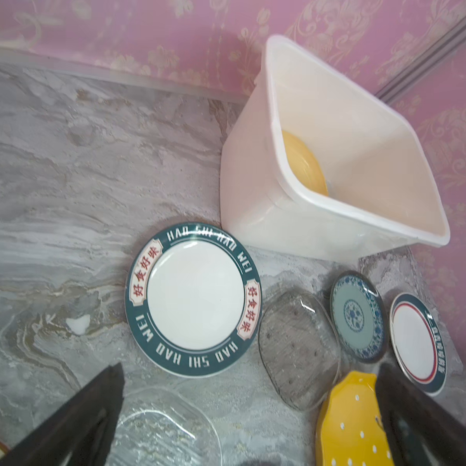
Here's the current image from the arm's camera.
Query: Determine whether a 10 centimeters forward translation of the gripper moves the fingertips beyond the point level with the plate at (194, 301).
Result: No
Query: Which side should the plastic bin at (359, 212) be moved toward, right or left in this photo, to come in line with the gripper?
Result: left
Query: Is the claw right of the plate at (194, 301)?
Result: Yes
Query: To get to the plastic bin at (359, 212), what vertical direction in the photo does the plate at (194, 301) need to move in?
Result: up
